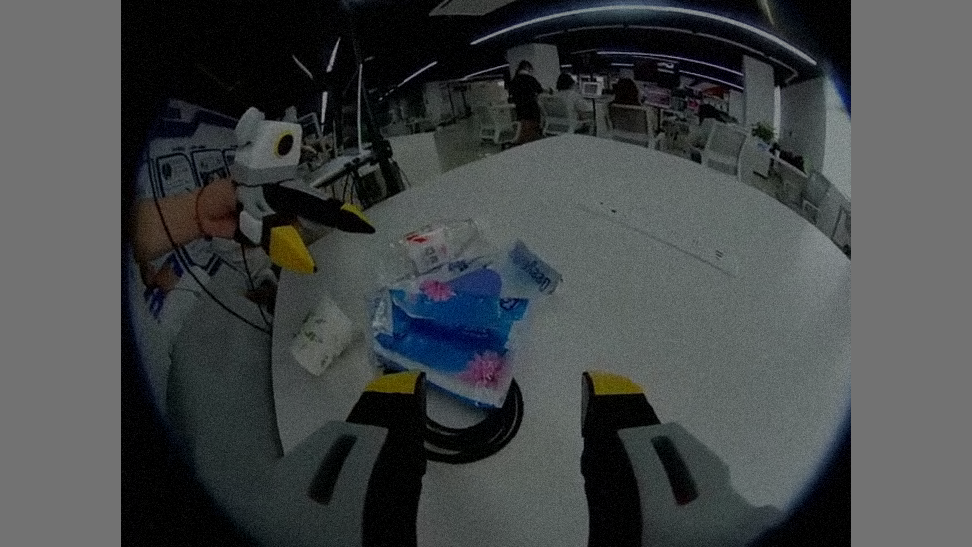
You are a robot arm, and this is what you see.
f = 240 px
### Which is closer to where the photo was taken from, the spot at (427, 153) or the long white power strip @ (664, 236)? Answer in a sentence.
Comparing the spot at (427, 153) and the long white power strip @ (664, 236), the smaller distance from the camera belongs to the long white power strip @ (664, 236).

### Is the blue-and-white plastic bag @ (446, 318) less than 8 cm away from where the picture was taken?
no

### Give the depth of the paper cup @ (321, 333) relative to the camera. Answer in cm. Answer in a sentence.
The paper cup @ (321, 333) lies at roughly 19.5 cm from the camera.

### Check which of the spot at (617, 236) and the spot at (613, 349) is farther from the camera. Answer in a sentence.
Comparing the spot at (617, 236) with the spot at (613, 349), the object at greater depth is the spot at (617, 236).

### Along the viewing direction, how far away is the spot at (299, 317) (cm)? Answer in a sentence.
Along the camera's viewing axis, the spot at (299, 317) is 28.8 cm out.

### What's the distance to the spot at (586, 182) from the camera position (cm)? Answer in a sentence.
The camera is separated from the spot at (586, 182) by 47.7 cm.

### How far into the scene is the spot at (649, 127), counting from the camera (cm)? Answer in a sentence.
The camera is separated from the spot at (649, 127) by 153.8 cm.

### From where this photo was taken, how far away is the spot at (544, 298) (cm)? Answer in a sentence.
The z-distance from the camera to the spot at (544, 298) is 23.7 cm.

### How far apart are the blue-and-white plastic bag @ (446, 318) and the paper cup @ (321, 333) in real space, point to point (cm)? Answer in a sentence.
distance from the blue-and-white plastic bag @ (446, 318) to the paper cup @ (321, 333) is roughly 14.4 cm

